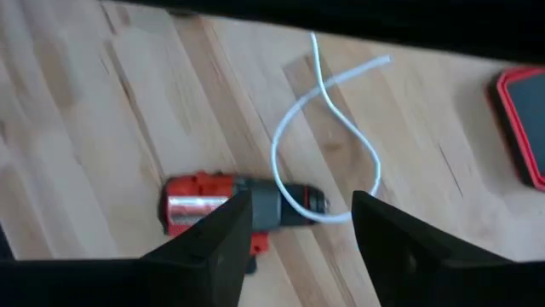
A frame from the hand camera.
> How far left or right should I steer the arm to line up with the red drill located at (200, 185)? Use metres. Leave out the unit. Positive means right.
-0.080
> How far ahead along the tool axis is the red drill located at (200, 185) from the TCP? Use metres. Leave out the unit.
0.125
